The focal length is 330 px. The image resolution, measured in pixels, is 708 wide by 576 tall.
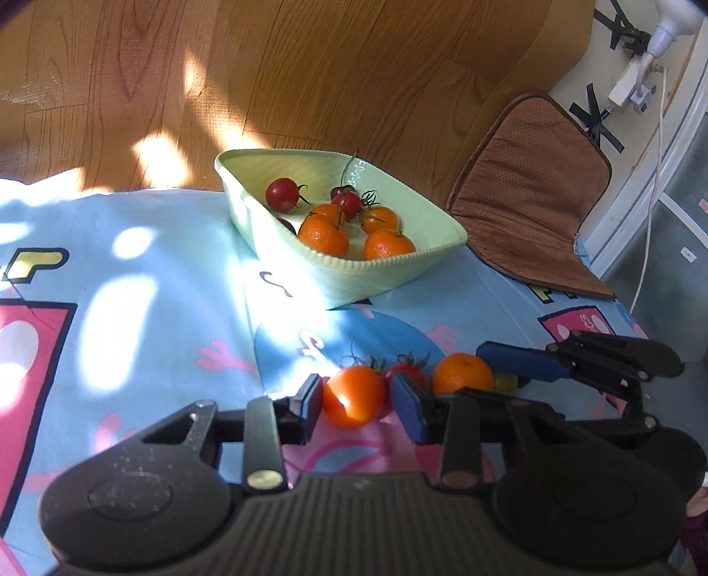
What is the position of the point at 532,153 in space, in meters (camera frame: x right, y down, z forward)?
(0.248, -0.220, 0.398)

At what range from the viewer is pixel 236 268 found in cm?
21.0

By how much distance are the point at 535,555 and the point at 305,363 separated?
15.4 centimetres

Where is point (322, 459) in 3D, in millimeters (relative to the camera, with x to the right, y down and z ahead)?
(-19, 73, 143)

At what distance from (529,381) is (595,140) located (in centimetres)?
49.5

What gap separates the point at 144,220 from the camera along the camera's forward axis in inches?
8.22

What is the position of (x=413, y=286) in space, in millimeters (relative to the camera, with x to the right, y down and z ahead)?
(44, -15, 279)

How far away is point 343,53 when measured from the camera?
9.92 inches

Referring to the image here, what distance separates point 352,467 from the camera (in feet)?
0.47

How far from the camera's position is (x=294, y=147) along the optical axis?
1.070 feet

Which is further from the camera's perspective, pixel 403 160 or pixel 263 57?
pixel 403 160

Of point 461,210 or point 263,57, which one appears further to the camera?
point 461,210

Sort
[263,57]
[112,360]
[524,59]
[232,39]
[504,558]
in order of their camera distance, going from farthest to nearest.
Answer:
[524,59] → [263,57] → [232,39] → [112,360] → [504,558]

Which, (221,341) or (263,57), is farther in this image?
(263,57)

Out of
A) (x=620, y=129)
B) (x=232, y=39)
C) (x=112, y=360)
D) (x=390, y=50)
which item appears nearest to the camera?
(x=112, y=360)

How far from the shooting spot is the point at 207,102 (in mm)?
254

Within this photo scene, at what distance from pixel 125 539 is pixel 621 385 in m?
0.23

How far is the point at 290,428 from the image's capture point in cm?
9.9

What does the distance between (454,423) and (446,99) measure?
0.38m

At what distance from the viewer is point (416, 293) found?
0.27 metres

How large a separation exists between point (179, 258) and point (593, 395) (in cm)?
37.6

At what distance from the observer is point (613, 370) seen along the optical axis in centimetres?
14.9

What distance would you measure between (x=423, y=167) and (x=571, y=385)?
0.31 metres
